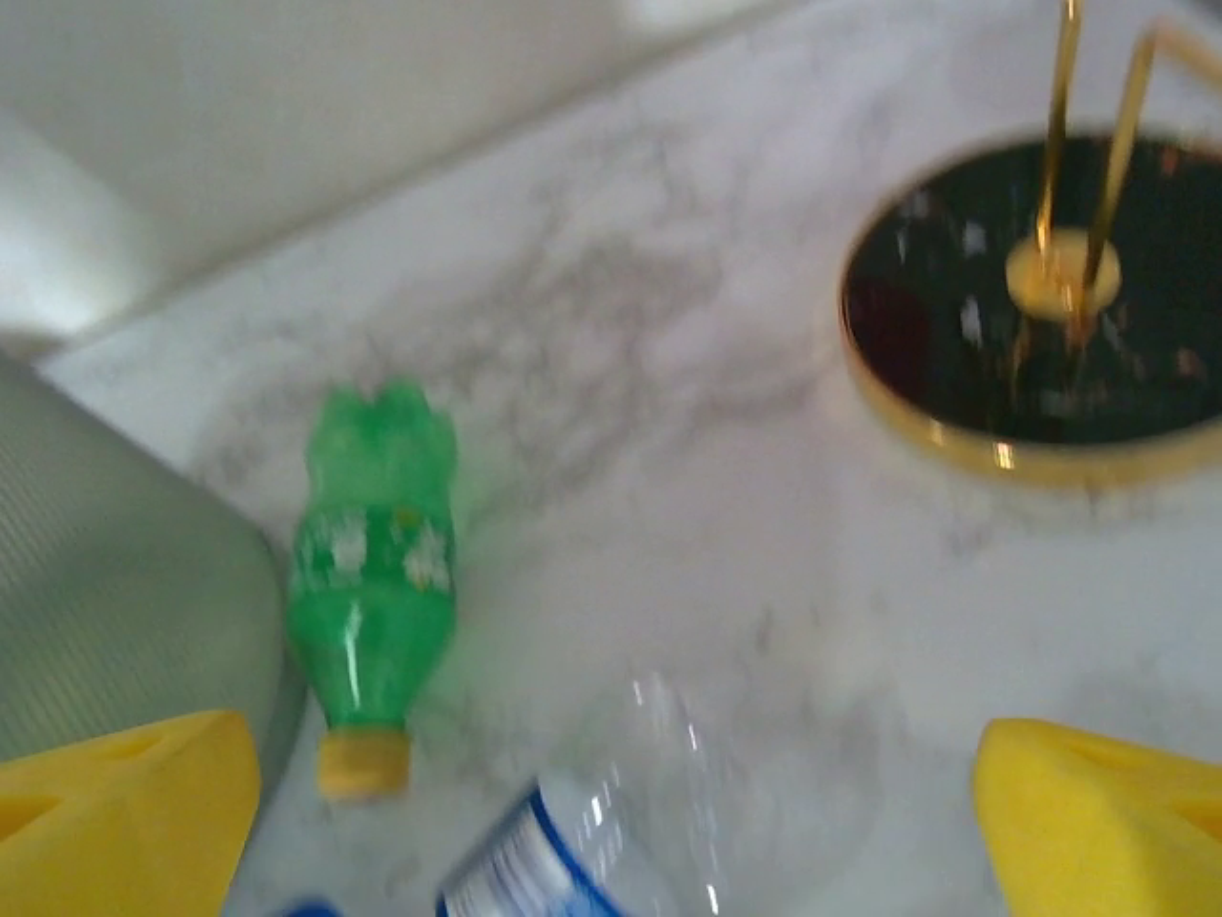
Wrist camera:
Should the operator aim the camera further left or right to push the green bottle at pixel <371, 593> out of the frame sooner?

Right

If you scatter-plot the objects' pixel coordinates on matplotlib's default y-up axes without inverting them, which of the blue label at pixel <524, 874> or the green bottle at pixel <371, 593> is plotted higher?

The blue label

